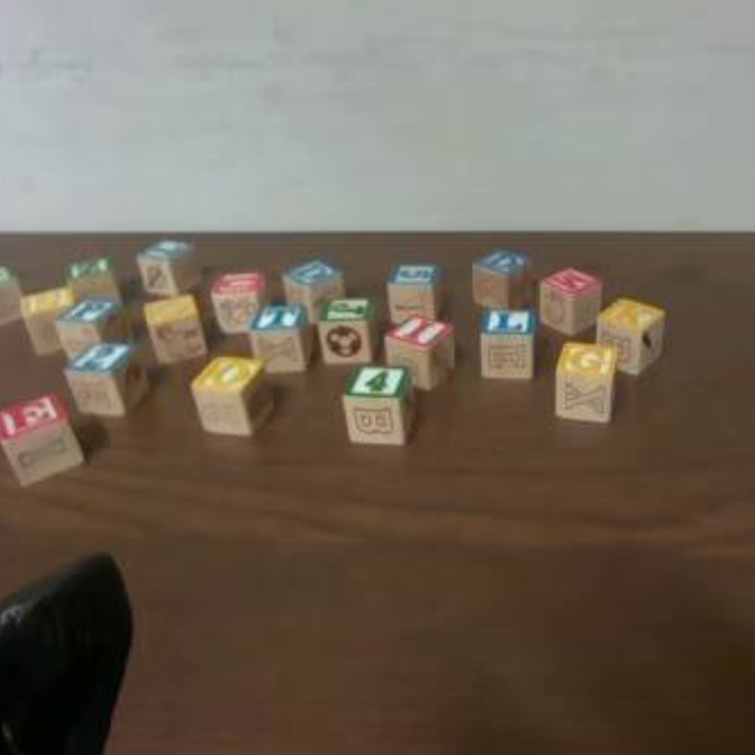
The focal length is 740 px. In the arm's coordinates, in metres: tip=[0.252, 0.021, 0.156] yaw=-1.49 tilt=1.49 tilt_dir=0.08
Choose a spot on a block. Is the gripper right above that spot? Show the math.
Block: at (30, 426)
Going straight down, the gripper lands: below the picture
Gap right in the picture ≈ -0.227 m
Gap up in the picture ≈ 0.225 m
Picture right, in the arm's axes = (cos(yaw), sin(yaw)) = (cos(-1.49), sin(-1.49)) = (0.081, -0.997)
Picture up, in the arm's axes = (-sin(yaw), cos(yaw)) = (0.997, 0.081)
Move = gap right × picture right + gap up × picture up = -0.227 × (0.081, -0.997) + 0.225 × (0.997, 0.081) = (0.206, 0.245) m
Goal = tip + move = (0.252, 0.021) + (0.206, 0.245) = (0.458, 0.266) m
Distance to move = √(0.206² + 0.245²) = 0.320 m
Lined up (within 0.02 m)? 0.320 ≥ 0.02, so no
